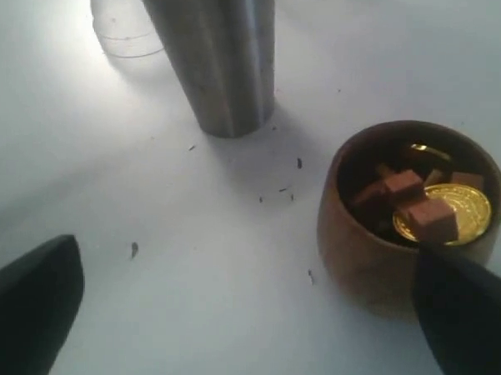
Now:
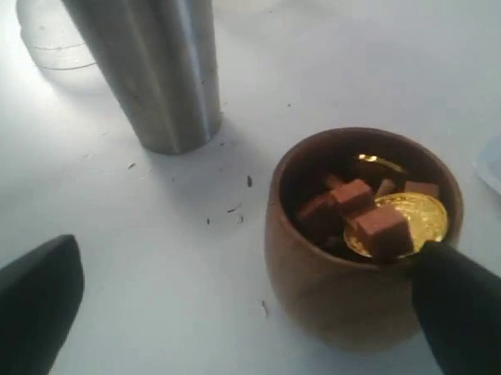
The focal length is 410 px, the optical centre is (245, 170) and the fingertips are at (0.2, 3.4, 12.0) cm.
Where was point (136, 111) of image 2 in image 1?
[199, 100]
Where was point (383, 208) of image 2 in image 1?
[433, 200]
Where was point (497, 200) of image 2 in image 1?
out of view
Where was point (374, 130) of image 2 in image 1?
[427, 123]
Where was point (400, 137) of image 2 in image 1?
[451, 130]
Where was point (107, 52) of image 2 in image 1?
[178, 49]
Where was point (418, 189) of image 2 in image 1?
[465, 180]
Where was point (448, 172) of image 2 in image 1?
[494, 164]
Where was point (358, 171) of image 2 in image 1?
[409, 159]
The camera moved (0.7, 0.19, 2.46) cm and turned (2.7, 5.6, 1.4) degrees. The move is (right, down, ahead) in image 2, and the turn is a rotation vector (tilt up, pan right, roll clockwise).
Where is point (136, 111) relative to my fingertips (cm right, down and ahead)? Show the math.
In image 1: (199, 100)
Lens distortion: small
With the camera's turn undone = (199, 100) rotated by (-2.7, -5.6, -1.4) degrees = (157, 120)
Shift in x = 157 - 136 = 21 px
Pixels from centre = 157 - 245 = -88 px
Depth = (focal length * move right - pixels from centre * move ahead) / shift = (410 * 0.7 - (-88) * 2.46) / 21 = (287 - (-216.48)) / 21 = 503.48 / 21 = 24.0 cm
Right of the camera = (x - centre x) * depth / focal length = (136 - 245) * 24.0 / 410 = -6.4 cm
Down from the camera = (y - centre y) * depth / focal length = (111 - 170) * 24.0 / 410 = -3.5 cm
From the fingertips = (right, down, depth) - fingertips = (-6.4, -3.5, 24.0) - (0.2, 3.4, 12.0) = (-6.6, -6.9, 12.0) cm
Between the fingers? no
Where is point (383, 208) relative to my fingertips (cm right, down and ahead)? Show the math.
In image 1: (433, 200)
Lens distortion: small
With the camera's turn undone = (433, 200) rotated by (-2.7, -5.6, -1.4) degrees = (388, 214)
Shift in y = 214 - 208 = 6 px, too small to triangulate
Estimated depth: about 13.0 cm
Right of the camera = (x - centre x) * depth / focal length = (383 - 245) * 13.0 / 410 = 4.4 cm
Down from the camera = (y - centre y) * depth / focal length = (208 - 170) * 13.0 / 410 = 1.2 cm
From the fingertips = (right, down, depth) - fingertips = (4.4, 1.2, 13.0) - (0.2, 3.4, 12.0) = (4.2, -2.2, 1.0) cm
Between the fingers? no
